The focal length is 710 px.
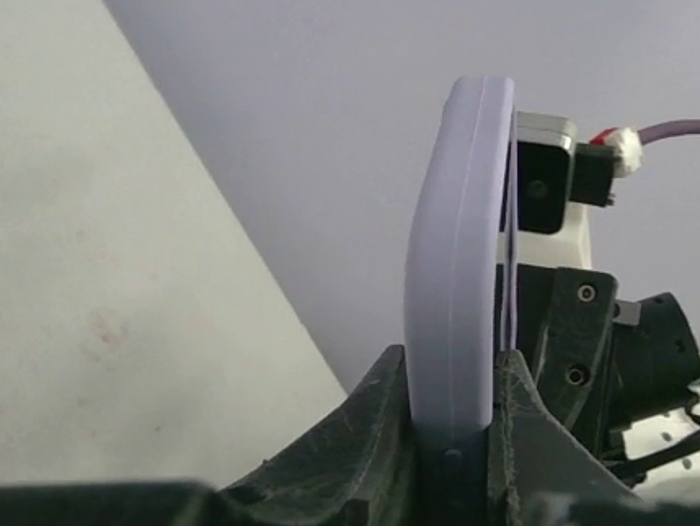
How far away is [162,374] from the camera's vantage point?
1.695ft

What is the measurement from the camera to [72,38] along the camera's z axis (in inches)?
24.11

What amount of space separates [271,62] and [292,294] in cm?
24.1

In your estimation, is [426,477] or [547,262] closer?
[426,477]

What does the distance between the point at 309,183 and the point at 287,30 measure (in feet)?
0.495

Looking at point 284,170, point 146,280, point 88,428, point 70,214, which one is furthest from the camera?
point 284,170

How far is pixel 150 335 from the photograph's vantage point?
527 millimetres

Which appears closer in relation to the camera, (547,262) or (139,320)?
(547,262)

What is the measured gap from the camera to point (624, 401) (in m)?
0.312

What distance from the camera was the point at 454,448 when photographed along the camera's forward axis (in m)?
0.095

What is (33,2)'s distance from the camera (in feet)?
1.926

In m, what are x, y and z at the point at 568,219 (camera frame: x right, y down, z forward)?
(0.089, -0.018, 0.277)

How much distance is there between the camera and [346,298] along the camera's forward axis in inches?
30.82

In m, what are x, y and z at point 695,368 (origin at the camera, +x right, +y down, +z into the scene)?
(0.160, 0.049, 0.304)

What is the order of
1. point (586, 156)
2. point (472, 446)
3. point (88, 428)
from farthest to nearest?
point (88, 428) > point (586, 156) > point (472, 446)

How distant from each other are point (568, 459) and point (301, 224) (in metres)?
0.693

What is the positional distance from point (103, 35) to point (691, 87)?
1.814ft

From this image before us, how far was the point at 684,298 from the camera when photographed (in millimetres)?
746

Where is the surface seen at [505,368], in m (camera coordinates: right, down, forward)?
(0.027, 0.018, 0.121)

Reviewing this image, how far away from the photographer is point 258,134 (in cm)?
74.7

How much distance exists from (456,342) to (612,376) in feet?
0.806

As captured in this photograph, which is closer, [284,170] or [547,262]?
[547,262]

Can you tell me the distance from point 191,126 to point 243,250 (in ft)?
0.482
